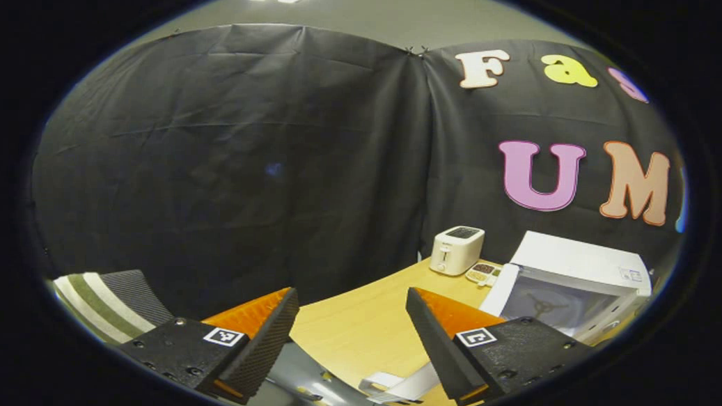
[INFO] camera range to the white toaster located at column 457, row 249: 25.2 inches
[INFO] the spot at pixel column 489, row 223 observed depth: 29.6 inches
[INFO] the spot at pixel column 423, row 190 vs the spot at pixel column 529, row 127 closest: the spot at pixel column 529, row 127
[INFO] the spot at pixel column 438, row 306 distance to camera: 4.2 inches
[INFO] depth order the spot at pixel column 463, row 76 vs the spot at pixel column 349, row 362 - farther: the spot at pixel column 463, row 76
